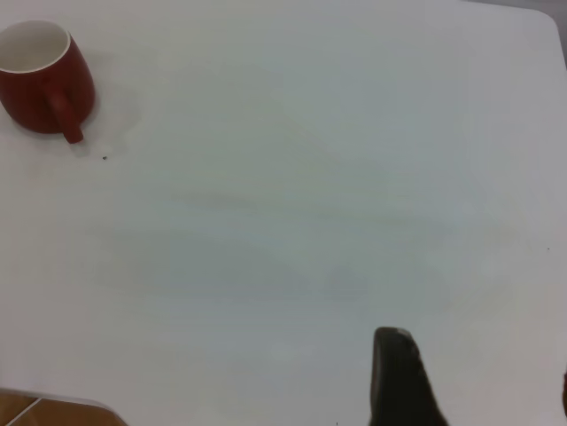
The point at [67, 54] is 9 centimeters above the work surface.
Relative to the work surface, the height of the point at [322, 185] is 0 centimeters.
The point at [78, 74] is 6 centimeters above the work surface.
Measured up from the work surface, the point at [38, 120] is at 2 centimeters.
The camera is 46 centimeters above the work surface.
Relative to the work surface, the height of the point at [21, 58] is 6 centimeters.
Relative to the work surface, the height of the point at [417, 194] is 0 centimeters.
